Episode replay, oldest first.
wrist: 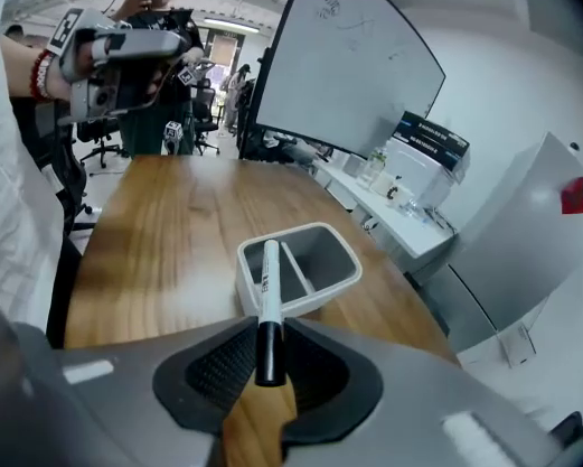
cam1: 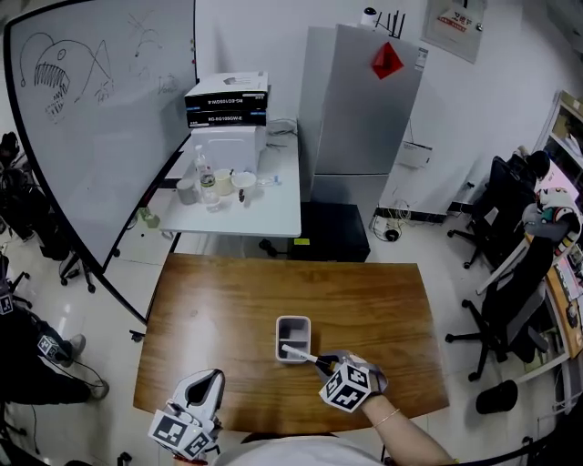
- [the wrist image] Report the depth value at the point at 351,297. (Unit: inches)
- The point at 351,297 has a depth from the camera of 10.5 inches.
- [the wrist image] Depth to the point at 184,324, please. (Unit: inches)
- Looking through the camera, the point at 184,324 is about 5.9 inches away.
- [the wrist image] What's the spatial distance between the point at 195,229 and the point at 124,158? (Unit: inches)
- Between the point at 195,229 and the point at 124,158, the distance is 105.7 inches.
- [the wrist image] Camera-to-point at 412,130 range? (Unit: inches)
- Measured from the camera, the point at 412,130 is 27.2 inches away.
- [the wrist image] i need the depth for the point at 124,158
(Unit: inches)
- Looking through the camera, the point at 124,158 is about 61.5 inches away.
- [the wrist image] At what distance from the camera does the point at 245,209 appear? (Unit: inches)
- Measured from the camera, the point at 245,209 is 13.5 inches away.
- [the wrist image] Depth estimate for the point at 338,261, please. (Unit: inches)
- The point at 338,261 is at a depth of 8.4 inches.
